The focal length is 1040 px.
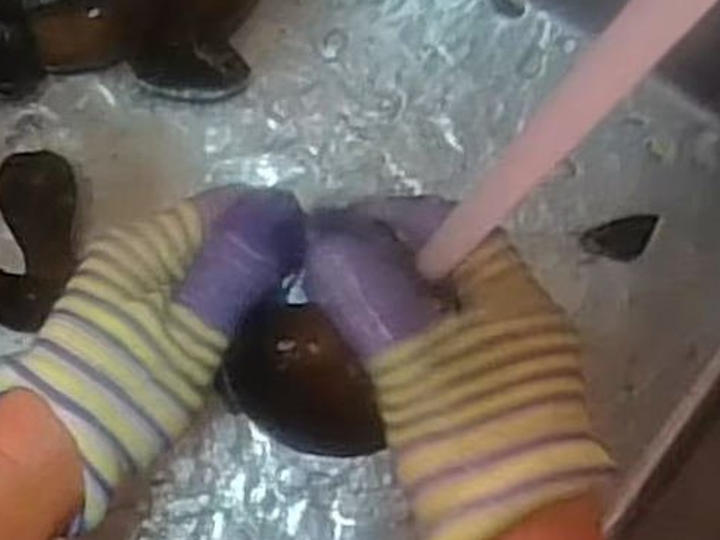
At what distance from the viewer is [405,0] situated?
649mm

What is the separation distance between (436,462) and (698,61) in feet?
1.338

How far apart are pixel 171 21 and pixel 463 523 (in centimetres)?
38.0

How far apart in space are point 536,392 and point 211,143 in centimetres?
35.0

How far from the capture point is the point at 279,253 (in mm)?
328

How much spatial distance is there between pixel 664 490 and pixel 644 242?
14.0cm

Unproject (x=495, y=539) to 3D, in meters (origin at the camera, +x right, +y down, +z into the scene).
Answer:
(0.037, 0.077, 0.312)

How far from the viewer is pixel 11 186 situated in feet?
1.886

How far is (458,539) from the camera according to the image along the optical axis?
1.029 ft

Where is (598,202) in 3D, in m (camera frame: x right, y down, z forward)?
(0.127, -0.036, 0.658)

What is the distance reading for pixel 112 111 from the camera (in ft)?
2.030

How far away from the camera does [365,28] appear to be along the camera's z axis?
25.46 inches

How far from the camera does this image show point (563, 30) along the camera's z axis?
660 mm

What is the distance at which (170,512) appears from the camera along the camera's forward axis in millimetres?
610

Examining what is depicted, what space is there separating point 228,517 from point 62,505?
0.318 metres

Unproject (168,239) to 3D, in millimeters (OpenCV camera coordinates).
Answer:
(-61, -10, 332)

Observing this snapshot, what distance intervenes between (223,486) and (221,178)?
18.4cm

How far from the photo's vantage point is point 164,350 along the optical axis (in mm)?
313
